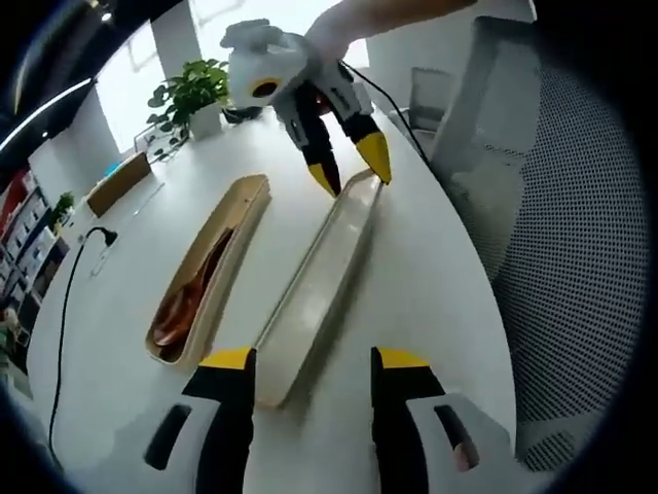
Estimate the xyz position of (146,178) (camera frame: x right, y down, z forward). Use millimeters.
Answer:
(-632, -253, 565)

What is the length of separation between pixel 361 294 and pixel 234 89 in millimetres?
196

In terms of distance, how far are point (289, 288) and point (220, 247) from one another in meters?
0.084

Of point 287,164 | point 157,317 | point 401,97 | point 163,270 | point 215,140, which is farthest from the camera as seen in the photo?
point 401,97

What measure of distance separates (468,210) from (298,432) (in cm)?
26.8

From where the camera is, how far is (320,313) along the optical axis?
0.146m

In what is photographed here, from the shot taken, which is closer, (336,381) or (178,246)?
(336,381)

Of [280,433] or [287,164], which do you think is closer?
[280,433]

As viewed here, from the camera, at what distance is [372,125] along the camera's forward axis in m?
0.161

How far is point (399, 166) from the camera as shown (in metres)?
0.274

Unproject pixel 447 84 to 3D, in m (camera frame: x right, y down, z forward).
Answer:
(0.817, -1.057, 0.920)

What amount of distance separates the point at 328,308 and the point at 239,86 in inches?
7.42

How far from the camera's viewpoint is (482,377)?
0.092 m

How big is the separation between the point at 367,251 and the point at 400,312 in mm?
61

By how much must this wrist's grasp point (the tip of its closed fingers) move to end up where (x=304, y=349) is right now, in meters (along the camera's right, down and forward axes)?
(-0.008, 0.015, 0.006)

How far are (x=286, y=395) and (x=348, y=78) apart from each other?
0.793ft

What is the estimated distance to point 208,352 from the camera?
137mm

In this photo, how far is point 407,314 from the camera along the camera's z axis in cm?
13.7

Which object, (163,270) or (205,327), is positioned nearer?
(205,327)

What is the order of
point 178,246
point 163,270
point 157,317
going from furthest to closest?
point 178,246
point 163,270
point 157,317

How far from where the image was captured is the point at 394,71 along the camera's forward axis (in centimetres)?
146.1

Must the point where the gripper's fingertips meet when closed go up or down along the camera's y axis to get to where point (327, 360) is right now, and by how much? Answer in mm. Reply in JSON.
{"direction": "down", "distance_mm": 20}

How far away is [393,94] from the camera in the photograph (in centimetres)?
164.8

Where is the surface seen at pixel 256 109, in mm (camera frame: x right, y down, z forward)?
(-273, -586, 753)

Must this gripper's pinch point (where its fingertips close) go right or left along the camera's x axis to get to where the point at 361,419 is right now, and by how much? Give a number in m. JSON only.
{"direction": "right", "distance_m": 0.026}

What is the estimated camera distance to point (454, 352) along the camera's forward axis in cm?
11.0

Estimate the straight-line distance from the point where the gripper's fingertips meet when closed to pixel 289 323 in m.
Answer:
0.027
